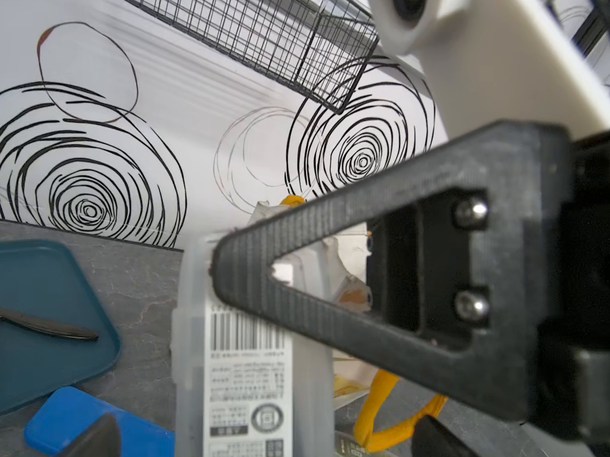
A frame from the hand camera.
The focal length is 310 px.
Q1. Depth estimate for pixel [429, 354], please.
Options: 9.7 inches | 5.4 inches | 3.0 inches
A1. 3.0 inches

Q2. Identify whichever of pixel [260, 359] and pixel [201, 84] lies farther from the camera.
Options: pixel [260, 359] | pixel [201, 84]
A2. pixel [201, 84]

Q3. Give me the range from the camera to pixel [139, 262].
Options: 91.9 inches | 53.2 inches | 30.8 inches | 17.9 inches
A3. 17.9 inches

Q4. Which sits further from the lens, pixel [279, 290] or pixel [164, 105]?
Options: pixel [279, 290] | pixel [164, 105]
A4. pixel [164, 105]

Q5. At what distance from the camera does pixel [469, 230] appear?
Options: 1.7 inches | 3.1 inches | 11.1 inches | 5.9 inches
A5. 3.1 inches

